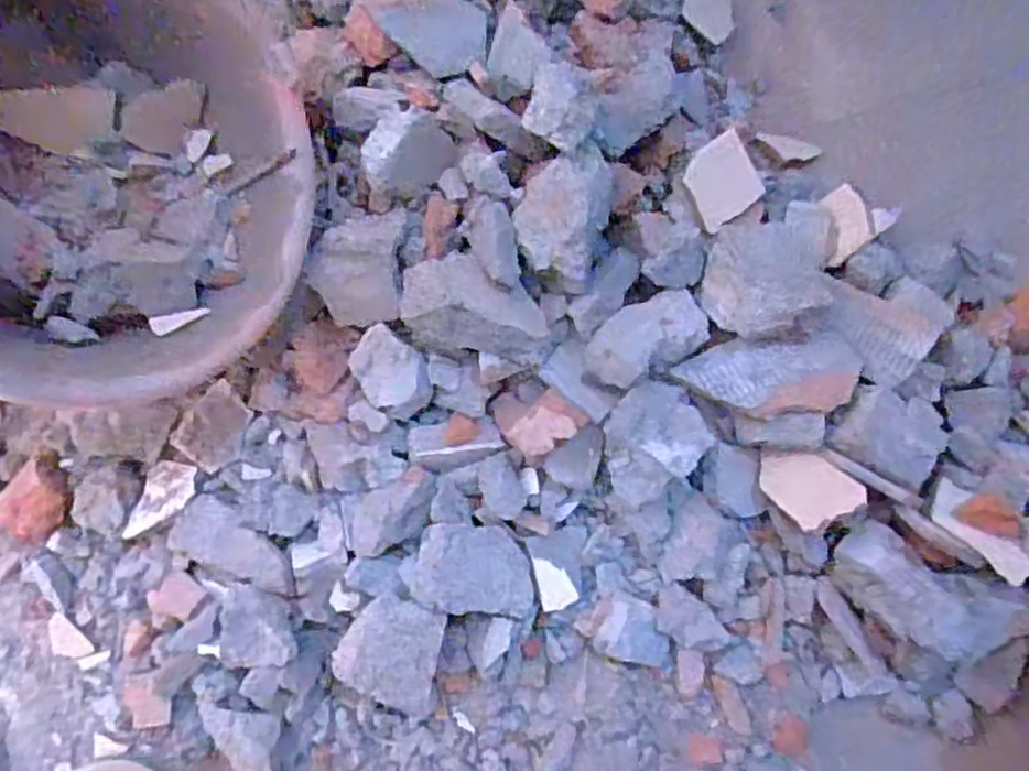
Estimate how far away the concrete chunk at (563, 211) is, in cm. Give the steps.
Edges: (583, 151), (538, 271)
True size ≈ 7.3 cm
Size in the image = √((583 - 538)² + (271 - 151)²) = 128 px
Focal length ≈ 770 px
Distance = focal length × true size / size in the image = 770 × 7.3 / 128 = 43.9 cm
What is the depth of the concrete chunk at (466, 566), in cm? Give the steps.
Edges: (398, 569), (531, 577)
True size ≈ 7.9 cm
Size in the image = √((531 - 398)² + (577 - 569)²) = 133 px
Distance = focal length × true size / size in the image = 770 × 7.9 / 133 = 45.7 cm
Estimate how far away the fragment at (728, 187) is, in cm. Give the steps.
Edges: (703, 146), (739, 216)
True size ≈ 4.9 cm
Size in the image = √((739 - 703)² + (216 - 146)²) = 79 px
Distance = focal length × true size / size in the image = 770 × 4.9 / 79 = 47.8 cm
